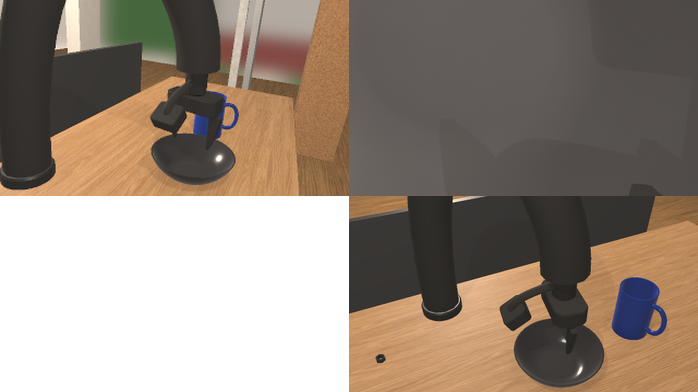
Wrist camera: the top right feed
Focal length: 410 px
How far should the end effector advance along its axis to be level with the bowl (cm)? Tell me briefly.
5.4 centimeters from the fingertips.
